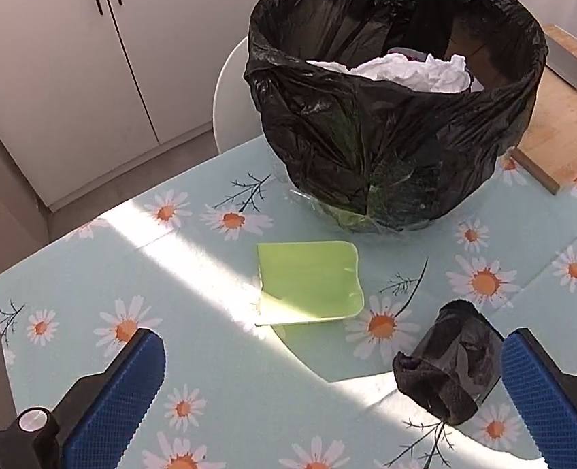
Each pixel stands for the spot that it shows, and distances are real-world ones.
Distance, point column 44, row 180 to point column 11, row 64?
Answer:
Going straight from point column 44, row 180 to point column 11, row 64 covers 18.2 inches.
Compute the depth of point column 44, row 180 in camera coordinates.
Answer:
By my estimate, point column 44, row 180 is 51.8 inches from the camera.
point column 442, row 404 or point column 15, row 3 nearer to camera
Answer:
Between point column 15, row 3 and point column 442, row 404, the nearer to the camera turns out to be point column 442, row 404.
